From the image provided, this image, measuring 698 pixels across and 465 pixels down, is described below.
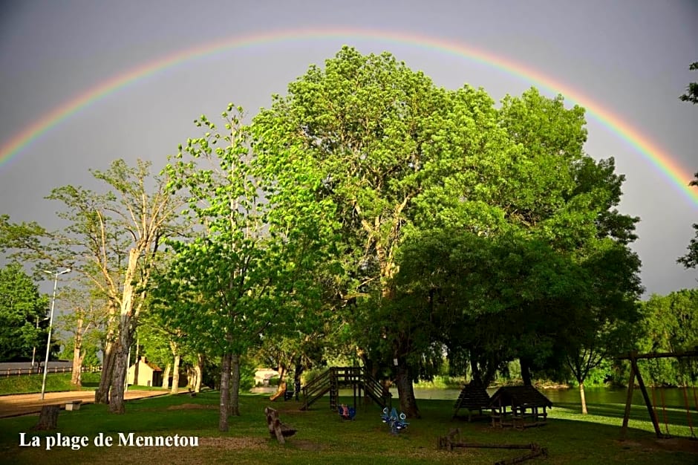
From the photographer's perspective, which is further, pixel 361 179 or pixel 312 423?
pixel 361 179

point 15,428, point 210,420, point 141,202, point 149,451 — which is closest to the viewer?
point 149,451

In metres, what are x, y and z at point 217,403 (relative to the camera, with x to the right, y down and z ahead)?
(-10.27, 13.41, 42.28)

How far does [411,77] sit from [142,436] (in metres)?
27.3

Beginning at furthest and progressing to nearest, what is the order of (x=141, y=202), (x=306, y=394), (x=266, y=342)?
(x=266, y=342), (x=306, y=394), (x=141, y=202)

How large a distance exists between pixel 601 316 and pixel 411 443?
1822 cm

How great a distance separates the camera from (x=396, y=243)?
33375 millimetres

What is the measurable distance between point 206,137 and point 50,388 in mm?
49754

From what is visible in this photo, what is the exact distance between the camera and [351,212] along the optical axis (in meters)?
37.1

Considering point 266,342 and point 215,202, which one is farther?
point 266,342

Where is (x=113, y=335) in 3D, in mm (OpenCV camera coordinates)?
(-16782, 7344, 38531)

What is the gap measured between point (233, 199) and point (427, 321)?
1289cm

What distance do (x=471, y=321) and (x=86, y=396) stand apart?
3946 cm

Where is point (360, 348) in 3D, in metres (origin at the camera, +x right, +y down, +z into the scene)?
(0.78, 7.86, 36.50)

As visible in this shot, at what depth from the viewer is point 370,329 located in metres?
30.3

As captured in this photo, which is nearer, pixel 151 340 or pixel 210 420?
pixel 210 420

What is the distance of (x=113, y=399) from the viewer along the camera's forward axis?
30484 mm

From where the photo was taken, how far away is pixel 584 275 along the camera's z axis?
92.1ft

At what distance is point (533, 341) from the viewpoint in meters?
28.2

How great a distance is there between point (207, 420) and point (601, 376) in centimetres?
6741

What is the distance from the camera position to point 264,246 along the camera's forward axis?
25.3m

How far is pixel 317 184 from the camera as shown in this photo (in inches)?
996

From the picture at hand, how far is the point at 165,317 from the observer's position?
27.0 metres
